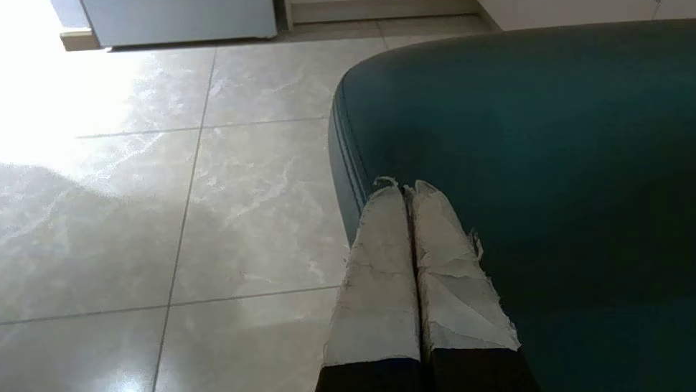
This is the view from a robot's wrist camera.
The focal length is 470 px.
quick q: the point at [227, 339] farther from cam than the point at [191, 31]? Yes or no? no
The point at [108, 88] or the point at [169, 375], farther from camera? the point at [108, 88]
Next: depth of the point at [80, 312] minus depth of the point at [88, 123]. -14.8 inches
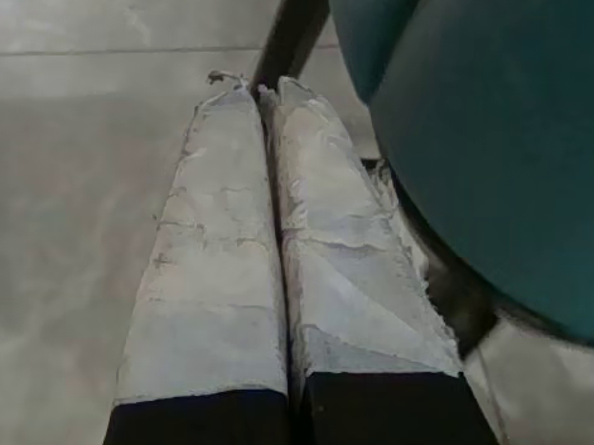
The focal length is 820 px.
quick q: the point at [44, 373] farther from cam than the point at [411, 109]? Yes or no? yes
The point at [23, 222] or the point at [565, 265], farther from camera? the point at [23, 222]
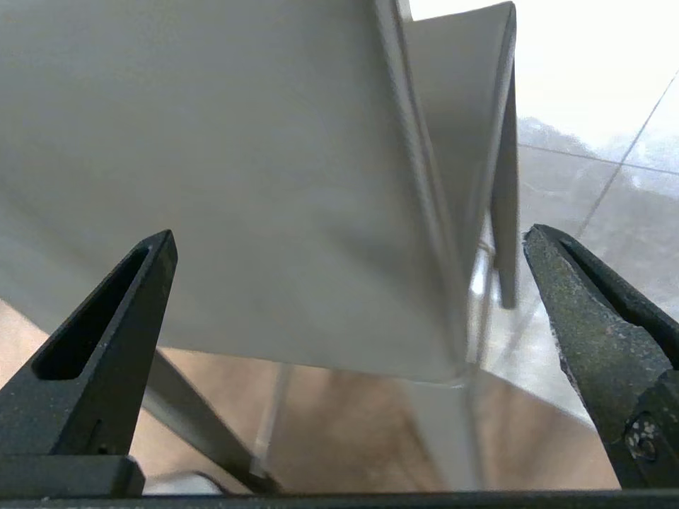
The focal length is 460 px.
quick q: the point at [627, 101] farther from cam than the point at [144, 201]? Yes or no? yes
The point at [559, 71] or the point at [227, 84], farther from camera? the point at [559, 71]
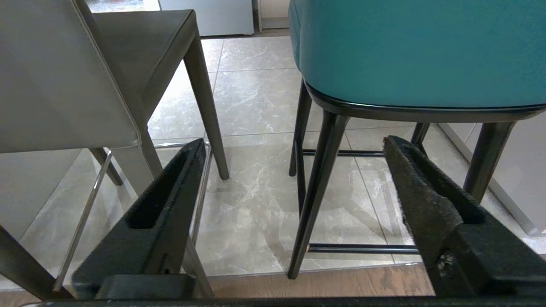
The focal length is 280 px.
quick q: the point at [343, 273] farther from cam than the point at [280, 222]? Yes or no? no
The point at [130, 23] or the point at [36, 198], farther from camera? the point at [36, 198]
